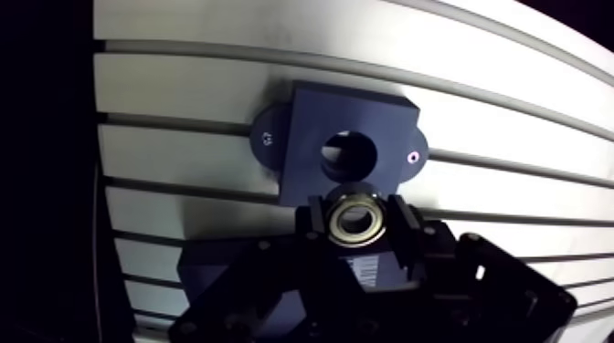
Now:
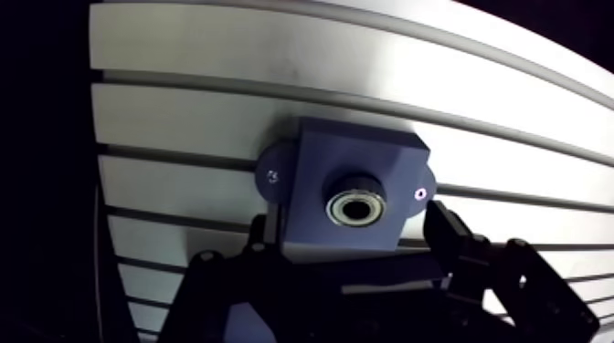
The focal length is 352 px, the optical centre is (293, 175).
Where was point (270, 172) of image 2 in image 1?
[265, 134]
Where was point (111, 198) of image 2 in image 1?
[110, 168]
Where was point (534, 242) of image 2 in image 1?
[531, 214]
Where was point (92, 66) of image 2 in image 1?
[95, 36]
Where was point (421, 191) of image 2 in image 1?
[414, 154]
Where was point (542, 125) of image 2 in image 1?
[532, 92]
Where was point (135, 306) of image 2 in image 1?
[132, 285]
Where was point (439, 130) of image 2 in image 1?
[430, 95]
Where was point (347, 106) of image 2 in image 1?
[340, 70]
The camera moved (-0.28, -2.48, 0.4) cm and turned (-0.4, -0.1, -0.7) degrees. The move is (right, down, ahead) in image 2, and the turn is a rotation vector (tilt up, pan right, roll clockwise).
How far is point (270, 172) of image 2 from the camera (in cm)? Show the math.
Same point in image 1: (265, 134)
Lens distortion: small
Corrected for the turn = (265, 134) rotated by (0.4, 0.1, 0.7) degrees = (266, 131)
Parallax in y = 131 - 172 = -41 px
Pixels from centre = 131 - 175 = -44 px
Depth = (focal length · move down - pixels from centre · move ahead) / parallax = (352 · (-2.48) - (-44) · 0.4) / (-41) = (-872.96 - (-17.6)) / (-41) = -855.36 / (-41) = 20.9 cm
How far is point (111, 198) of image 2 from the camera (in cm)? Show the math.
Same point in image 1: (110, 168)
Lens distortion: too large to triangulate
Depth by eye ≈ 22.7 cm
